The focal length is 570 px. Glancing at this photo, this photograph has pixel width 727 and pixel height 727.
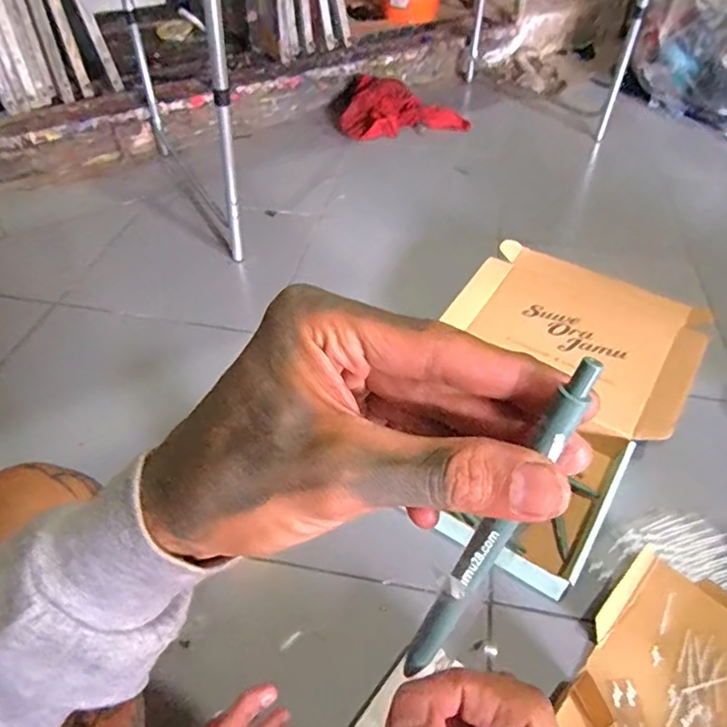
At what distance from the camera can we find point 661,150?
5.423 ft

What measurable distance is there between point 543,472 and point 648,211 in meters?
1.835

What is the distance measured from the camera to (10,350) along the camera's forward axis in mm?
1016

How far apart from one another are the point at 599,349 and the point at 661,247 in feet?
3.486

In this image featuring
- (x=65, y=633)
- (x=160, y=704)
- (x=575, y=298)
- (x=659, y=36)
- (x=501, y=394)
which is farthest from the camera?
(x=659, y=36)

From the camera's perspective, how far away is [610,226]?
5.900 feet

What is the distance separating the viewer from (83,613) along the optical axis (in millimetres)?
202

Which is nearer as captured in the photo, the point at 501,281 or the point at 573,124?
the point at 501,281

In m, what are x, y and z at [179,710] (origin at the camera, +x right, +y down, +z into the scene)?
(-0.200, 0.378, 0.621)

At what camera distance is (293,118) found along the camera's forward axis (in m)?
1.593

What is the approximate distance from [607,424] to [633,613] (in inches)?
9.83

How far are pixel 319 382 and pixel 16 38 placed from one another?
58.56 inches

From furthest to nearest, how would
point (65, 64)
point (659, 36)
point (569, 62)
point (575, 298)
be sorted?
point (569, 62) > point (659, 36) > point (65, 64) > point (575, 298)

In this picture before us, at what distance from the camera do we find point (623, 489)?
2.573 feet

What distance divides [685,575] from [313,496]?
28.11 inches

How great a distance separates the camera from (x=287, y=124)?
159.0 centimetres

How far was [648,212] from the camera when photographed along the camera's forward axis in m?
1.726

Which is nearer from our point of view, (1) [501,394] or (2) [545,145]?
(1) [501,394]

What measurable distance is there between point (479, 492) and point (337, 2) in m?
1.699

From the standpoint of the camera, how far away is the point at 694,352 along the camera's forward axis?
0.865 m

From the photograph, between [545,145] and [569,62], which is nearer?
[545,145]

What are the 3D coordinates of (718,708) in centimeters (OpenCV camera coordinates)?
(37.5, 36.5, 60.2)

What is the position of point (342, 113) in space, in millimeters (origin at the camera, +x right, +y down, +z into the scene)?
(-57, -683, 1555)
